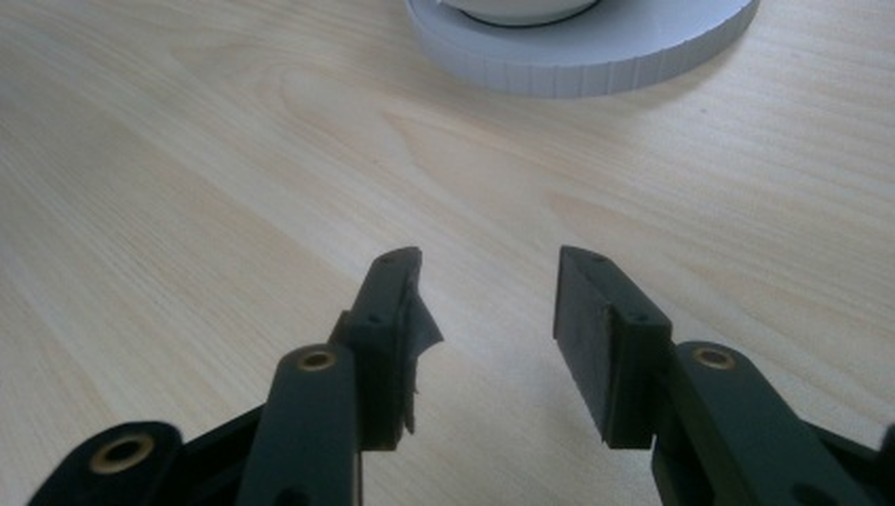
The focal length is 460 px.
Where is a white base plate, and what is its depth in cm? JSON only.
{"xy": [632, 43], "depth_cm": 17.5}
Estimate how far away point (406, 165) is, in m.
0.183
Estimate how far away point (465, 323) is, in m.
0.142
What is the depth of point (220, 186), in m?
0.196
